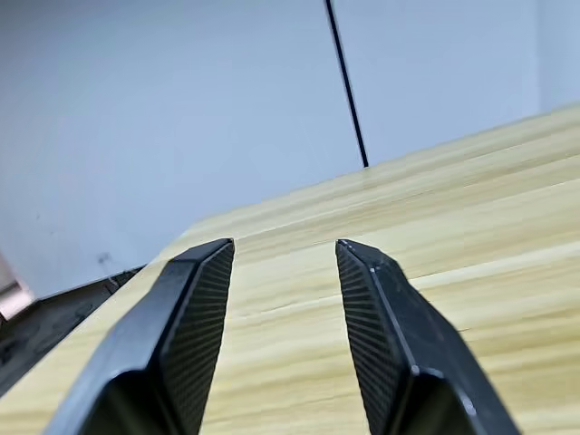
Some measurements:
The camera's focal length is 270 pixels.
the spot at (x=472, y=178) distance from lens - 18 in.
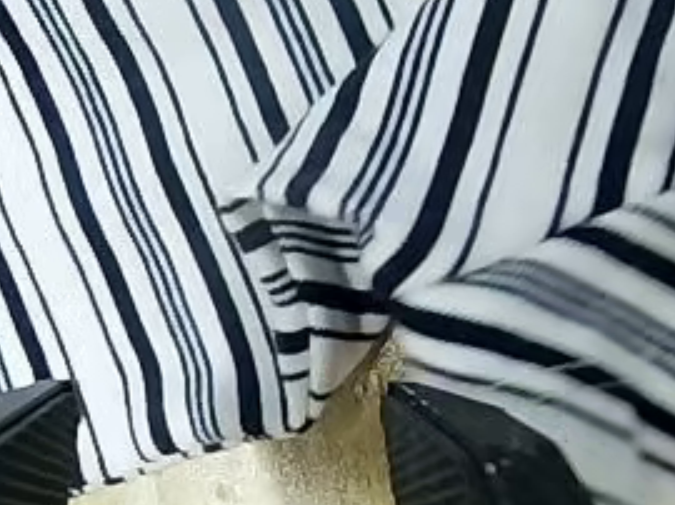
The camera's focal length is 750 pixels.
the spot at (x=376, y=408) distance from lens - 5 in.
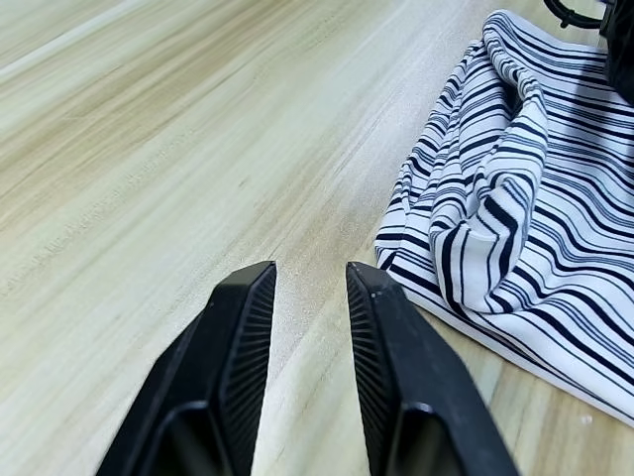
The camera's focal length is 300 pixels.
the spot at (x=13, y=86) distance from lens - 9 in.
